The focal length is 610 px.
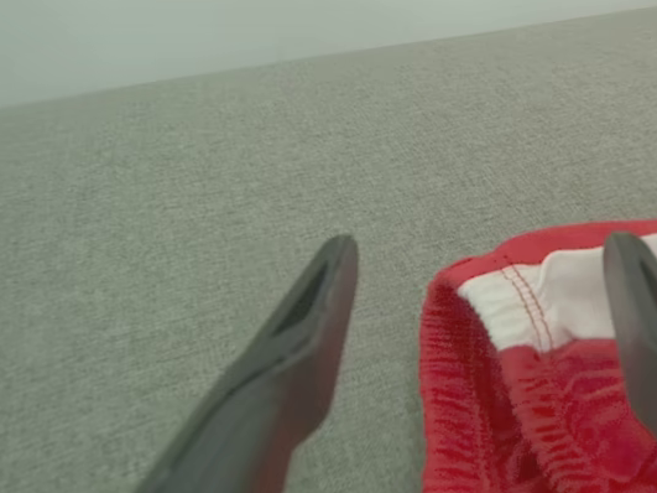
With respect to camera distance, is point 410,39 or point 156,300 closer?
point 156,300

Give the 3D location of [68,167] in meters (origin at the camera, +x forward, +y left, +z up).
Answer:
(0.267, 0.101, 0.032)

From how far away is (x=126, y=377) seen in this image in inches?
7.17

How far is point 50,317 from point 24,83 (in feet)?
1.170

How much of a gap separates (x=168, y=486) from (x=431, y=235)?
0.497 ft

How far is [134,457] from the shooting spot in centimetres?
16.4

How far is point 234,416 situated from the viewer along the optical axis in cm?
7.7

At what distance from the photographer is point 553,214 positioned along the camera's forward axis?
210 mm

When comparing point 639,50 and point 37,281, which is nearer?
point 37,281

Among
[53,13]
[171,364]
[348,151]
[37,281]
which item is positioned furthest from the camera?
[53,13]

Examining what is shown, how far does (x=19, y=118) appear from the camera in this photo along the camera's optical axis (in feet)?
1.013

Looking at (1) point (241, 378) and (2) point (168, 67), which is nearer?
(1) point (241, 378)

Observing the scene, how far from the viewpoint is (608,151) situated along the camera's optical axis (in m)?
0.240

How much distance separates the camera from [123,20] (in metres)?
0.484

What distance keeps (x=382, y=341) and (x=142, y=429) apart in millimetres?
66

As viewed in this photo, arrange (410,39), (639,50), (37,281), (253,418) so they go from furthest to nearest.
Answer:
(410,39) → (639,50) → (37,281) → (253,418)

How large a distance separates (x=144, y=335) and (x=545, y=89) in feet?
0.713

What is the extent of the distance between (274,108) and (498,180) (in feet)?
0.385

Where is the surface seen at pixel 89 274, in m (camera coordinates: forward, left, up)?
(0.214, 0.074, -0.009)

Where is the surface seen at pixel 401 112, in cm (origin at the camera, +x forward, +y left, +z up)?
(28.3, -3.4, 6.4)

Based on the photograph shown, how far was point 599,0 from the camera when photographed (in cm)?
55.3

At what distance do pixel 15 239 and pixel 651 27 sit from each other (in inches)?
14.67

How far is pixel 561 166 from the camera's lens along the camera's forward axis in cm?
23.3
